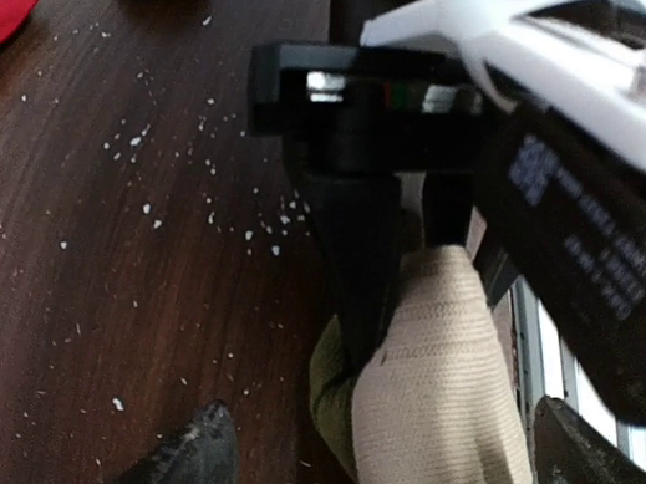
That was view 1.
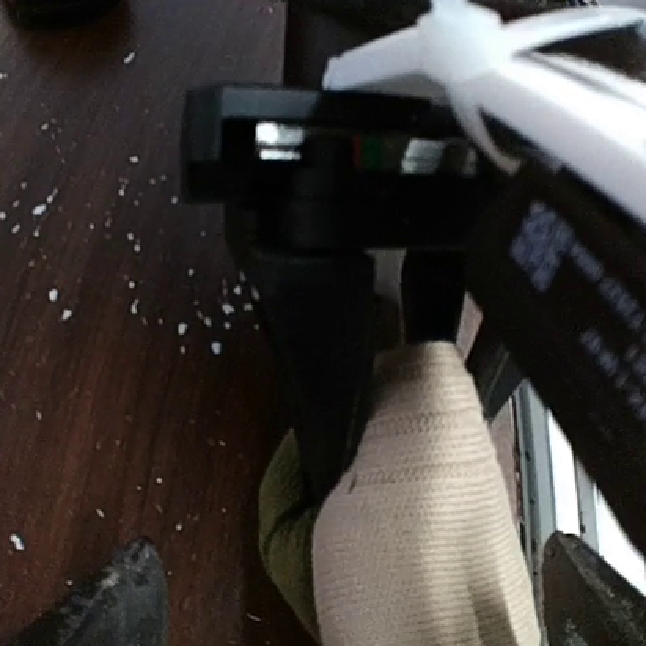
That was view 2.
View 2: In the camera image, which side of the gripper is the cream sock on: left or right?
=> right
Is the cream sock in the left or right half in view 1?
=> right
